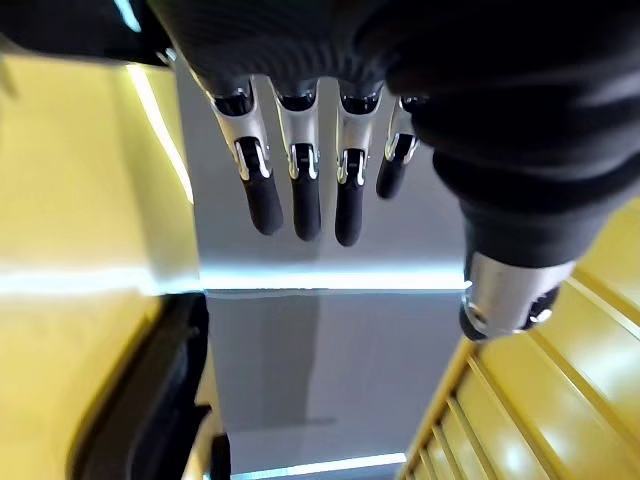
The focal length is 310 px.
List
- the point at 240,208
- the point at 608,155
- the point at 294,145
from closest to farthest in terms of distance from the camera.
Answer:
the point at 608,155
the point at 294,145
the point at 240,208

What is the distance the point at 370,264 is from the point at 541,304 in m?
0.77

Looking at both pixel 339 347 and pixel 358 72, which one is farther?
pixel 339 347

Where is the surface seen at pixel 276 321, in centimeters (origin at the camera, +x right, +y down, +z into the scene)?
(-16.3, 20.0, 100.7)

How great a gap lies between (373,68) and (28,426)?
29.7 centimetres

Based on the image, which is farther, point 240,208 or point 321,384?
point 321,384

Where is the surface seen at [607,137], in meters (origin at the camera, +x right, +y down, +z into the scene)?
(0.047, -0.021, 0.052)

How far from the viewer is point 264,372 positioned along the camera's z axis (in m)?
1.11

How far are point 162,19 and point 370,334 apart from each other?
1087mm

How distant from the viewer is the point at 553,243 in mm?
76

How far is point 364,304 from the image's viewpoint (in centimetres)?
102.4

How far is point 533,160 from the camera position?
0.188 feet

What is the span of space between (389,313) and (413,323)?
10.6 centimetres

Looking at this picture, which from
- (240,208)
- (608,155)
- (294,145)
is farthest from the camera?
(240,208)

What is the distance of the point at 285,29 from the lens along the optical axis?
6.3cm

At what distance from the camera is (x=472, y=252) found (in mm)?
157

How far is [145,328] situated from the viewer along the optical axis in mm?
364

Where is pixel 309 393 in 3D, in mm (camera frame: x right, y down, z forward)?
(-66, 512, 1194)

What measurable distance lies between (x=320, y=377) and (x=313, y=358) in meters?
0.10

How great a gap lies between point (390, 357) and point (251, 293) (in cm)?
57.6

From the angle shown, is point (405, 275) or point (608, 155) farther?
point (405, 275)

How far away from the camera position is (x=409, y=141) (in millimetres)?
169

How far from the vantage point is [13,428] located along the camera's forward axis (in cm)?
19.6
